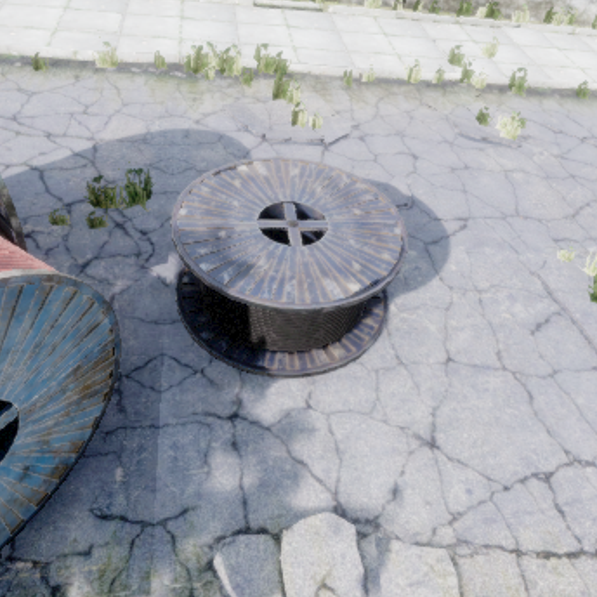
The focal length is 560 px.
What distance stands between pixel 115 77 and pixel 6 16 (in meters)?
2.80

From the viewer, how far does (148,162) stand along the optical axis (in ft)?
22.5

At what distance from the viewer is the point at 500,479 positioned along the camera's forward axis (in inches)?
173

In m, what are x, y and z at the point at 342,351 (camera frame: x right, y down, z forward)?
(0.41, 0.46, 5.06)

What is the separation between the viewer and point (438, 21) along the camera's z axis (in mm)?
11740

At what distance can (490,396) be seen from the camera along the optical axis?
194 inches

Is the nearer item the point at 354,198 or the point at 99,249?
the point at 354,198

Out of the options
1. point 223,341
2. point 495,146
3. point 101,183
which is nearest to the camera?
point 223,341

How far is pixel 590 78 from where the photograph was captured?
1046 cm

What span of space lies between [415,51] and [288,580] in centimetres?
970

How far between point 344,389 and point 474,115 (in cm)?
599

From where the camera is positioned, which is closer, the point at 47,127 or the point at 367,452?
the point at 367,452

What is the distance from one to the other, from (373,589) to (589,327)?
348cm

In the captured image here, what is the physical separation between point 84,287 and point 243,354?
195 centimetres

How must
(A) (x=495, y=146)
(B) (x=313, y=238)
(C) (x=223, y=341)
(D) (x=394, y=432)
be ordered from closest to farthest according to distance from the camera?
(D) (x=394, y=432) → (C) (x=223, y=341) → (B) (x=313, y=238) → (A) (x=495, y=146)

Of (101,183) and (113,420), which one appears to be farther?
(101,183)

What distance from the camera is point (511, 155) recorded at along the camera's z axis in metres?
7.96

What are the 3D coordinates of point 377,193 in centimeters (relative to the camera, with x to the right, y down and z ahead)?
(79, -105, 537)

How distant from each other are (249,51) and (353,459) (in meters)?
7.57

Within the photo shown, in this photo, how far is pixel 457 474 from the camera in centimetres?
440

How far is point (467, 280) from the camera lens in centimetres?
596

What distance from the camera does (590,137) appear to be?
28.4ft

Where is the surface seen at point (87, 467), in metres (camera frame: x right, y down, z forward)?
(-1.49, 1.18, 4.20)
